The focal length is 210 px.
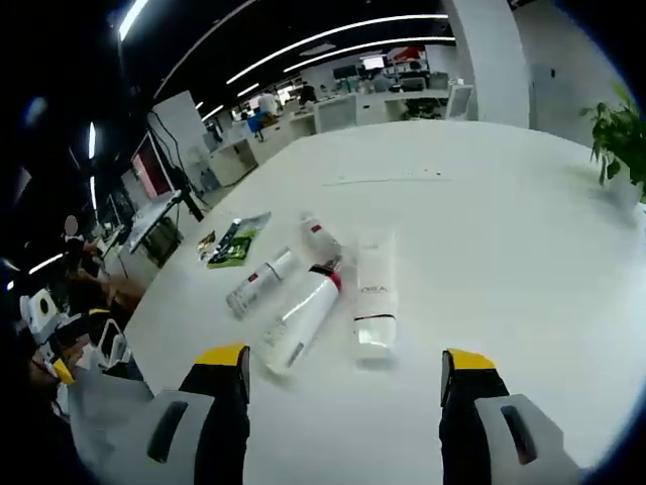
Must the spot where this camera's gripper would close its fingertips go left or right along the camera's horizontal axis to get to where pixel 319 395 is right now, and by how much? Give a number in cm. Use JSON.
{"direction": "left", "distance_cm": 2.8}

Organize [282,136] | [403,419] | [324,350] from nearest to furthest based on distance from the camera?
1. [403,419]
2. [324,350]
3. [282,136]

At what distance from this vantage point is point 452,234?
0.278 m

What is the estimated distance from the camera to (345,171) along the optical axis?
528 mm

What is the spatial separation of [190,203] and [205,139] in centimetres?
358.9

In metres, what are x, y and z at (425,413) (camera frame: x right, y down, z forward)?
(0.080, 0.144, 0.139)

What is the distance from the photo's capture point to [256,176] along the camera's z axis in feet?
2.488

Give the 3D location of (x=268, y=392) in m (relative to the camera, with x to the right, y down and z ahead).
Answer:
(-0.074, 0.154, 0.192)

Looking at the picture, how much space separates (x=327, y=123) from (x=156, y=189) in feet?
4.731

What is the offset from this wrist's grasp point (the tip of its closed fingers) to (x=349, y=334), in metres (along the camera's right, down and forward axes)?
(0.004, 0.034, 0.094)

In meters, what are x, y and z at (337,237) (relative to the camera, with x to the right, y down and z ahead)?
(0.003, -0.024, 0.344)

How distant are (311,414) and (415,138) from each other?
0.746 m

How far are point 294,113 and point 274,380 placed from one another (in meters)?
3.088

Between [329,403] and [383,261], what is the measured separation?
173 millimetres

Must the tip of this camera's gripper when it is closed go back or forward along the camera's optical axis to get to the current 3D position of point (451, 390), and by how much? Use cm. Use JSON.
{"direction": "back", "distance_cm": 6.1}

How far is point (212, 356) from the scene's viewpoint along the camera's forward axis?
85mm

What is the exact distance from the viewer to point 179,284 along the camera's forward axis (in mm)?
398

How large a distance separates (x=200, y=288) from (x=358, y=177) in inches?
16.83

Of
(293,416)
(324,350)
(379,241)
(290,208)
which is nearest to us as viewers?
(293,416)

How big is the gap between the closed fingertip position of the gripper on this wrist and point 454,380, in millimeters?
71

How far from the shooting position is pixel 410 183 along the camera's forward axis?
0.405 m

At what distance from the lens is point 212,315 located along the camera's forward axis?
298 millimetres

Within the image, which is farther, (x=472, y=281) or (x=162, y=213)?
(x=162, y=213)

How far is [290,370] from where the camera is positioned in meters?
0.207

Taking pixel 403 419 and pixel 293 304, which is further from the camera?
pixel 293 304

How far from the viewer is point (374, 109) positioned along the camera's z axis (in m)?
1.818

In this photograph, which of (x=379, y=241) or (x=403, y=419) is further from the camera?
(x=379, y=241)
